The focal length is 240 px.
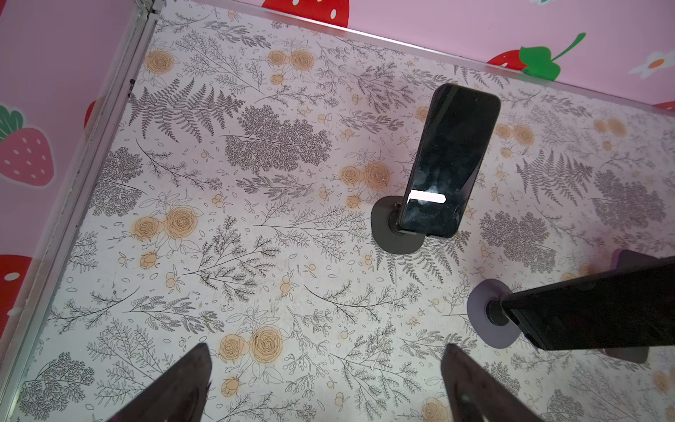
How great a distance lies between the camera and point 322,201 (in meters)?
0.33

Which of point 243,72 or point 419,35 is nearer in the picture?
point 243,72

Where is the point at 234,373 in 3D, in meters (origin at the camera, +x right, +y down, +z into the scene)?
(-0.108, 0.165, 0.269)

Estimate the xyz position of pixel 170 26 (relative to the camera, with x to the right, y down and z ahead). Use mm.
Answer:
(-245, -278, 365)

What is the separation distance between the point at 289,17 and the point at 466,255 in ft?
1.50

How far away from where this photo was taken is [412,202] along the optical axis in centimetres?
25.9

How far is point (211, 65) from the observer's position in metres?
0.36

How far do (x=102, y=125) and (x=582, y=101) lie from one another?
78.7cm

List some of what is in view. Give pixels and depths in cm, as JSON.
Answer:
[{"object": "back phone", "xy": [451, 161], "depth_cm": 24.8}]

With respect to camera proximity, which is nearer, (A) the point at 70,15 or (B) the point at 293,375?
(B) the point at 293,375

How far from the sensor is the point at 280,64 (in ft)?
1.23

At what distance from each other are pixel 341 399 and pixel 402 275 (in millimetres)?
157

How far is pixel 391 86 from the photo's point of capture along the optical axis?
393 millimetres

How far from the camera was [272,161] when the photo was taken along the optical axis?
0.34 metres

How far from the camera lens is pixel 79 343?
0.843 ft

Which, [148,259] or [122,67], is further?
[122,67]

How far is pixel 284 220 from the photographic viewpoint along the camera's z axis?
1.043 ft

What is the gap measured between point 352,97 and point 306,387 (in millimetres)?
385
